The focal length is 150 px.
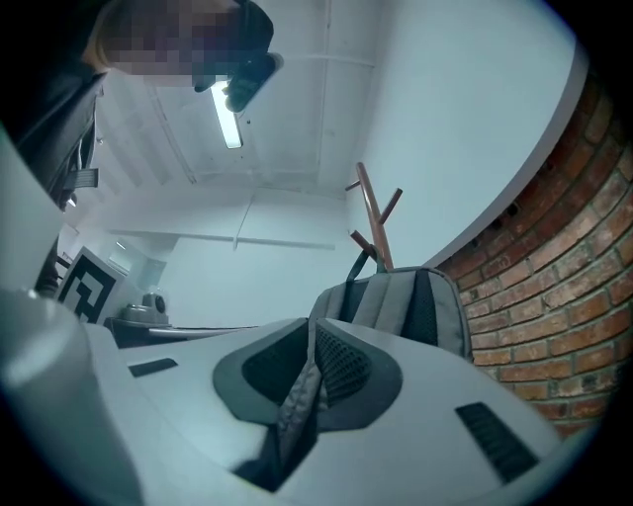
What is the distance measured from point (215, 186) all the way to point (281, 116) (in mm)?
1693

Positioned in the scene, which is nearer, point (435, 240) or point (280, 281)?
point (435, 240)

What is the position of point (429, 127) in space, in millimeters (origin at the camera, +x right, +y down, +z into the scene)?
(503, -524, 448)

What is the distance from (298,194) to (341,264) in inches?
49.69

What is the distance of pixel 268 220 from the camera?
1.927 metres

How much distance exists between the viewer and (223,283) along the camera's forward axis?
1.499 meters

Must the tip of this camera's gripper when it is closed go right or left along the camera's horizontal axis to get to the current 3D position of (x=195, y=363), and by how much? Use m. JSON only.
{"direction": "left", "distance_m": 0.042}

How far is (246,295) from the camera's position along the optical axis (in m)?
1.456

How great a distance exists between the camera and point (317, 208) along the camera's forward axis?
6.796ft

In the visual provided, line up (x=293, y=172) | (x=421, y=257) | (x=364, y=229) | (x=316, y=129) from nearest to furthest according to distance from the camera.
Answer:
(x=421, y=257), (x=364, y=229), (x=316, y=129), (x=293, y=172)

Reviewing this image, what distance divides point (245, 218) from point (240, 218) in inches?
3.01

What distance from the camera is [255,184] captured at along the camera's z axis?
2.265 m

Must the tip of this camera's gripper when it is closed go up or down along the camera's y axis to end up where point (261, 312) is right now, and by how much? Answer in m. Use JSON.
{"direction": "down", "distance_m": 0.590}

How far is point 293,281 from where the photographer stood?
156.2cm

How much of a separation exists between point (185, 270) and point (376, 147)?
2.453 m

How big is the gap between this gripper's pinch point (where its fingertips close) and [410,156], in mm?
896

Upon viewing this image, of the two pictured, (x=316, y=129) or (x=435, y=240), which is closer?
(x=435, y=240)

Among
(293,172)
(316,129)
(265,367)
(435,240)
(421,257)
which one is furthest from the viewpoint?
(293,172)

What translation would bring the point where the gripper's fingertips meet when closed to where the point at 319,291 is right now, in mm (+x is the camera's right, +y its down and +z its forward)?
(66, 392, 1408)

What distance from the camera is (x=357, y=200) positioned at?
1598 millimetres

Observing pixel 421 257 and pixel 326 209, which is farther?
pixel 326 209

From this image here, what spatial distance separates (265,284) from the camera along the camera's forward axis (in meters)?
1.531

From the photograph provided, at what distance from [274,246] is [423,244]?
1527 millimetres

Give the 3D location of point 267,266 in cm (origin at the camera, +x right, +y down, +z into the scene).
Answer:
(-52.4, 20.5, 163.2)

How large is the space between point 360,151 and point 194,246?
2.386m

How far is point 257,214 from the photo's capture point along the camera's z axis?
1970 millimetres

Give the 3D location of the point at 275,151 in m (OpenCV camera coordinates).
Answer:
(-0.534, -1.331, 1.825)
